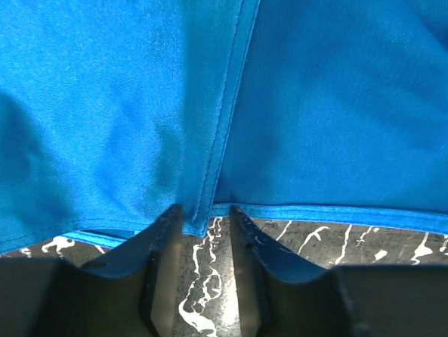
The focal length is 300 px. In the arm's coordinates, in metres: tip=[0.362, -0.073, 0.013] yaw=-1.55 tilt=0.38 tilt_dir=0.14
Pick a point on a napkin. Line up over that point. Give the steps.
Napkin: pixel (104, 104)
Spot straight below the gripper: (206, 212)
Gap right in the picture ≈ -0.042 m
Gap up in the picture ≈ 0.056 m
Picture right, in the arm's axes = (cos(yaw), sin(yaw)) = (cos(-1.55), sin(-1.55)) = (0.021, -1.000)
Picture up, in the arm's axes = (-sin(yaw), cos(yaw)) = (1.000, 0.021)
Move = gap right × picture right + gap up × picture up = -0.042 × (0.021, -1.000) + 0.056 × (1.000, 0.021) = (0.055, 0.043) m
Target = tip + move = (0.362, -0.073) + (0.055, 0.043) = (0.417, -0.030) m
Length of the move = √(0.055² + 0.043²) = 0.070 m
Lined up already (within 0.02 m)? 0.070 ≥ 0.02, so no
